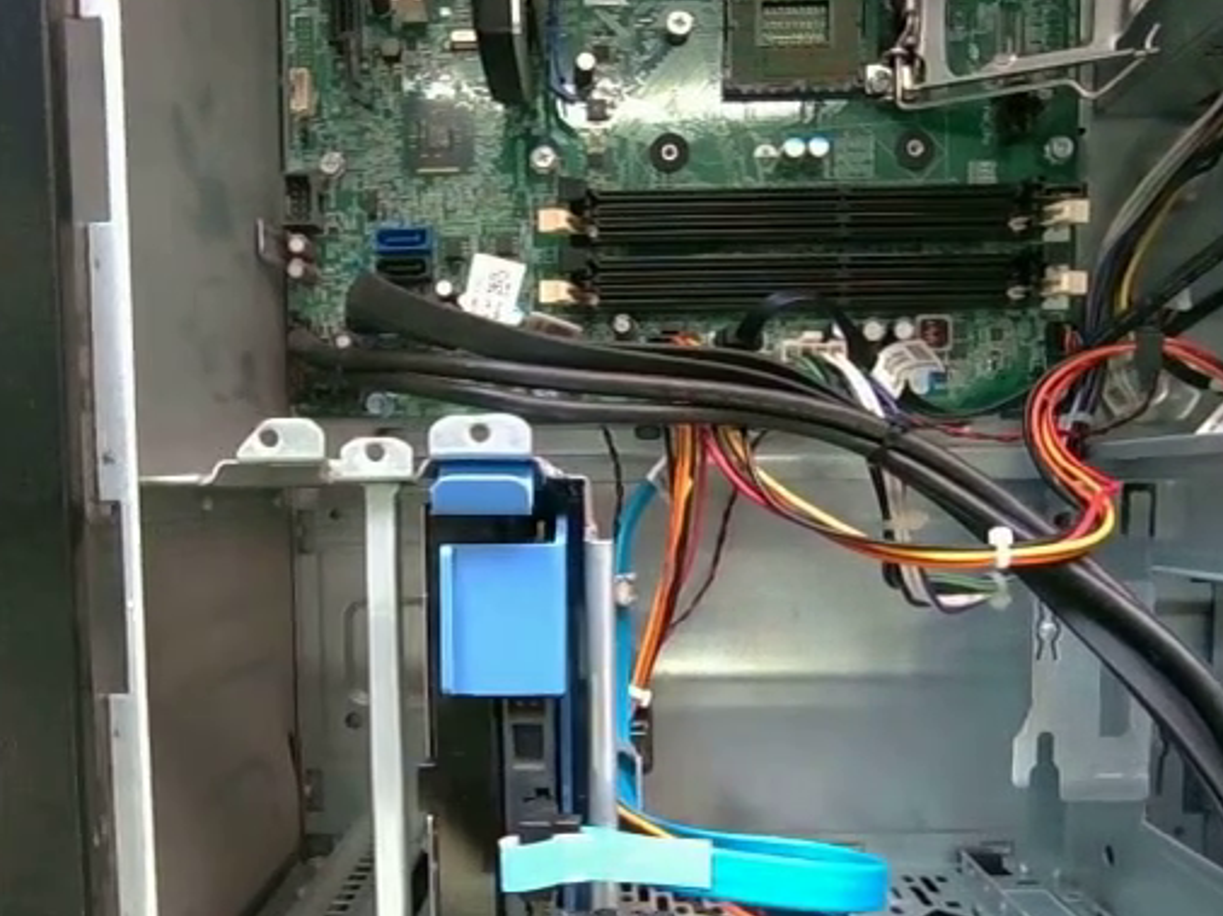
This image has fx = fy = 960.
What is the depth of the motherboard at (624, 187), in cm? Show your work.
True size ≈ 23.6 cm
Endpoints: (288, 187), (1076, 187)
Size in pixels = 1076 - 288 = 788 px
Depth = focal length · true size / size in pixels = 960 · 23.6 / 788 = 28.8 cm
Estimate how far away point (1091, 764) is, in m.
0.260
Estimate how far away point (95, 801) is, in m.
0.155
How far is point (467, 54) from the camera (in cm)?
29.4
